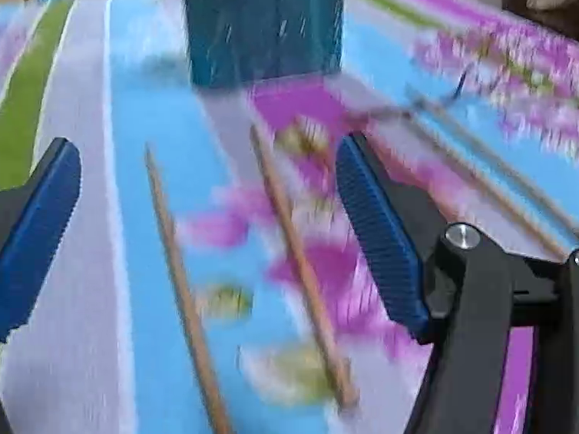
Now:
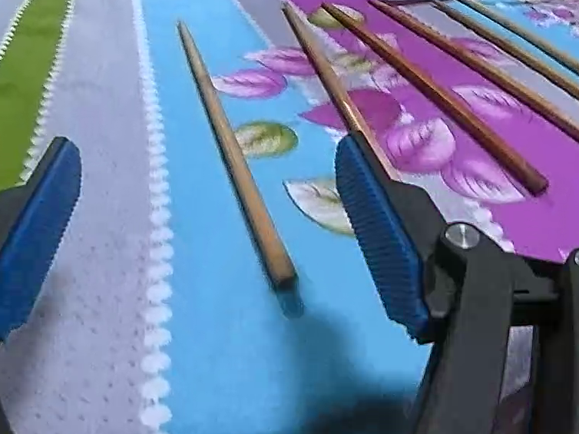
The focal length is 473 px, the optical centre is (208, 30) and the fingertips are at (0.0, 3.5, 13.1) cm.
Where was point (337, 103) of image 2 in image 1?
[294, 263]
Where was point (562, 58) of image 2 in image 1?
[527, 188]
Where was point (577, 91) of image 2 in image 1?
[536, 233]
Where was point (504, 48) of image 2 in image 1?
[468, 178]
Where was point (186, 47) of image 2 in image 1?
[153, 180]
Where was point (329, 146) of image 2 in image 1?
[282, 312]
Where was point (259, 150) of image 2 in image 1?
[217, 316]
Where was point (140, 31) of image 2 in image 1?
[108, 154]
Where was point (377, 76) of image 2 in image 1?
[336, 224]
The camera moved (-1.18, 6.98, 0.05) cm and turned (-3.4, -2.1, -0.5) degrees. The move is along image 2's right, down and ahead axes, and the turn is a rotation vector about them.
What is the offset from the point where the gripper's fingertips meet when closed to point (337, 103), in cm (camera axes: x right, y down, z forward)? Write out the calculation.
Same point in image 1: (294, 263)
Lens distortion: too large to triangulate
Estimated depth: about 22.3 cm
Right of the camera: about 6.3 cm
Down from the camera: about 3.6 cm
Offset = (right, down, depth) - fingertips = (6.3, 3.6, 22.3) - (0.0, 3.5, 13.1) = (6.3, 0.1, 9.2) cm
Between the fingers? no
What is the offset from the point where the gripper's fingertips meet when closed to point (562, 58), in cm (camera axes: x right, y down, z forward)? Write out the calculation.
Same point in image 1: (527, 188)
Lens distortion: too large to triangulate
Estimated depth: about 23.5 cm
Right of the camera: about 22.2 cm
Down from the camera: about 1.8 cm
Offset = (right, down, depth) - fingertips = (22.2, 1.8, 23.5) - (0.0, 3.5, 13.1) = (22.2, -1.7, 10.4) cm
Between the fingers? no
